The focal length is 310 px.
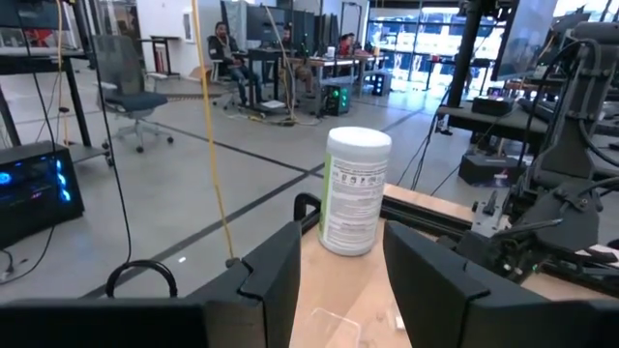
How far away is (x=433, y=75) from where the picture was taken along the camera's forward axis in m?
4.894

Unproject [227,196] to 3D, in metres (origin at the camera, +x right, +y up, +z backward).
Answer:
(-0.651, -0.152, -2.427)

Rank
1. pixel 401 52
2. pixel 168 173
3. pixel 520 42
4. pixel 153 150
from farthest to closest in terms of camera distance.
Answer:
pixel 401 52 → pixel 153 150 → pixel 168 173 → pixel 520 42

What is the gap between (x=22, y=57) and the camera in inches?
85.52

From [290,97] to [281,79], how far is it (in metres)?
0.422

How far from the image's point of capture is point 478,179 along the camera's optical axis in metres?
2.904

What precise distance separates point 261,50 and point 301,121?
3.652 ft

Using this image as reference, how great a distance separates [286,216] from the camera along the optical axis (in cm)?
222.4

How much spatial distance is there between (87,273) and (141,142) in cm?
193.8

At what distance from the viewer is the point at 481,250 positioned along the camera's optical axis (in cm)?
39.0

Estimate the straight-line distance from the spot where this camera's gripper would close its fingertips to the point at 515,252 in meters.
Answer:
0.368

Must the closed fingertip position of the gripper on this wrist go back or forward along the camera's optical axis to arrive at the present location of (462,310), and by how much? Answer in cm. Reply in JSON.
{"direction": "back", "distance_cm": 5.0}

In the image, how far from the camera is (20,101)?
2536 mm

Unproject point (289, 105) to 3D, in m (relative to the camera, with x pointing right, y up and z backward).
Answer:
(-0.331, 1.060, -4.665)

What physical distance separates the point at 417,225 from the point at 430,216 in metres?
0.047

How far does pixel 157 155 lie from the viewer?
308.9 centimetres

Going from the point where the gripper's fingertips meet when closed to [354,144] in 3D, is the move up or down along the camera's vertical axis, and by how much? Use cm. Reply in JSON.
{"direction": "up", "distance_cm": 6.9}

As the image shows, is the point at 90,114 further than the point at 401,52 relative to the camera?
No

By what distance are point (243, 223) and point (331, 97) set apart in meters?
3.290

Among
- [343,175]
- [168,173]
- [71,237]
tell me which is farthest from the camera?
[168,173]

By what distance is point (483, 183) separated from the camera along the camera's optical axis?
292.4 cm

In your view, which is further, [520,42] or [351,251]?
[520,42]

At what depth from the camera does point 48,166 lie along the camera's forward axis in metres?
1.871

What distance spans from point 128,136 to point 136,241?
2.092 m

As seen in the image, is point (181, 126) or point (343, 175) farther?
point (181, 126)

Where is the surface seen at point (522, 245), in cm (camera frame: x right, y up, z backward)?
(25.6, -8.2, -37.7)

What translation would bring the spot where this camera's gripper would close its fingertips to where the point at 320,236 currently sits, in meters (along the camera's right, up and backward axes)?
(0.006, -0.092, -0.477)
